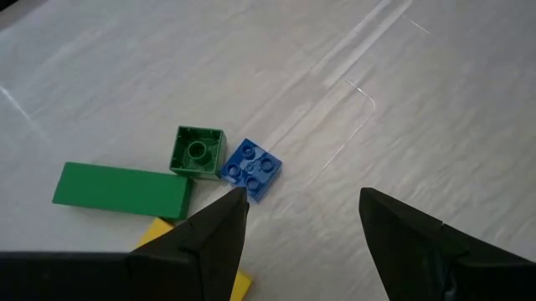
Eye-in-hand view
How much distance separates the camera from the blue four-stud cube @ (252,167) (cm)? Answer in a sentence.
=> The range from the camera to the blue four-stud cube @ (252,167) is 18.6 centimetres.
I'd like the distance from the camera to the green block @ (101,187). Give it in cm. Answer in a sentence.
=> The green block @ (101,187) has a depth from the camera of 18.8 centimetres.
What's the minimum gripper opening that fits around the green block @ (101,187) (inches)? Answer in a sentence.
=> The width across the green block @ (101,187) works out to 1.1 inches.
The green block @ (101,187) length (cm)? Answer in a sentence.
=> End to end, the green block @ (101,187) spans about 9.3 centimetres.
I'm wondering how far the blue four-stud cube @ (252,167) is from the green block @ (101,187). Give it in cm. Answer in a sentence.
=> Going straight from the green block @ (101,187) to the blue four-stud cube @ (252,167) covers 10.7 centimetres.
